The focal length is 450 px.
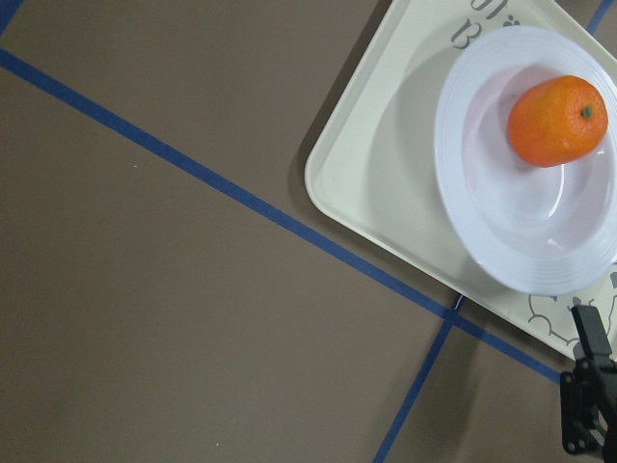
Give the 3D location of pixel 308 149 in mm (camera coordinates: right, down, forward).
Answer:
(0, -66, 346)

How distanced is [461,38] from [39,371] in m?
0.411

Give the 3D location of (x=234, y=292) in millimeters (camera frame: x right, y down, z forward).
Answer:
(-56, 44, 337)

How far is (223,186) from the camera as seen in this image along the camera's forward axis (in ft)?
1.080

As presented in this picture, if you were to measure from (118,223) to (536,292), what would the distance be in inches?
13.34

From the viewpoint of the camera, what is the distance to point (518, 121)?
0.368 m

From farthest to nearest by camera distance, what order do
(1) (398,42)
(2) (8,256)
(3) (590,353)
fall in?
(1) (398,42) → (3) (590,353) → (2) (8,256)

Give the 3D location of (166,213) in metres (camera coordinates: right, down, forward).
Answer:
(-0.102, -0.015, 0.319)

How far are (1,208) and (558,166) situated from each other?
1.455 feet

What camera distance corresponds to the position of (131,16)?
0.304m

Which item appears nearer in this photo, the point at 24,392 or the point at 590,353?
the point at 24,392

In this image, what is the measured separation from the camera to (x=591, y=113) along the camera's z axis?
0.344 m

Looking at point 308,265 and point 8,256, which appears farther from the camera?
point 308,265

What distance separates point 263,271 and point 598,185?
315 millimetres

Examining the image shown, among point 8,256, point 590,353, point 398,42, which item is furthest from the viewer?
point 398,42

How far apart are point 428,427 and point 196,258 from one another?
253mm

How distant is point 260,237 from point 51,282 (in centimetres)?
14.5

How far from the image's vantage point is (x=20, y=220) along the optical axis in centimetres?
29.2

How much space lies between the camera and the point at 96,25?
298 mm

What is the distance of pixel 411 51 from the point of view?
0.365m

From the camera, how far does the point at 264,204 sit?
0.339m

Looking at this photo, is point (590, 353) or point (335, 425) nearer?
point (590, 353)

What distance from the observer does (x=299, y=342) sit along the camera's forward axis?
1.163 ft
